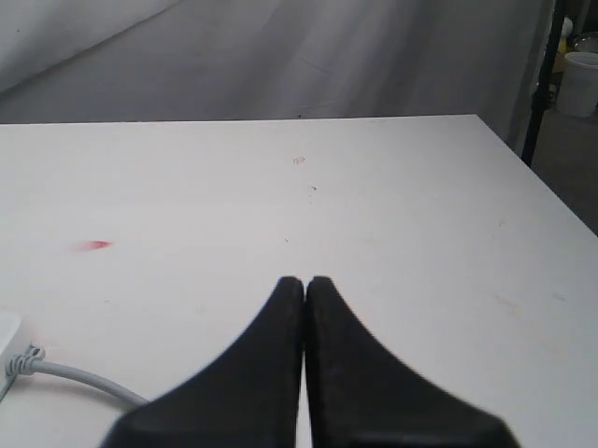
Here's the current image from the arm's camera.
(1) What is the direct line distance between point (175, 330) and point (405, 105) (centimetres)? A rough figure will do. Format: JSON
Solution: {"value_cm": 79}
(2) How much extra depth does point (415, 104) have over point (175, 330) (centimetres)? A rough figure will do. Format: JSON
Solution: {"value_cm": 65}
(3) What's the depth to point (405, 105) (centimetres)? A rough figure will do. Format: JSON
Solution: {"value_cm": 99}
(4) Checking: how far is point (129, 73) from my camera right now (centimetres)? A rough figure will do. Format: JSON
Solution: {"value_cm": 91}
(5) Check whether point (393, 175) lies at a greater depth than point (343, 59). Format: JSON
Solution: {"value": false}
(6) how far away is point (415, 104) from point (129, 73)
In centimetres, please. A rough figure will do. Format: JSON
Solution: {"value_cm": 59}
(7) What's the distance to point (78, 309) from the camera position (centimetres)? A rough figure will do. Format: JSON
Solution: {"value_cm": 36}
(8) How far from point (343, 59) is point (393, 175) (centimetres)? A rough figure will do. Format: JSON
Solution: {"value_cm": 47}
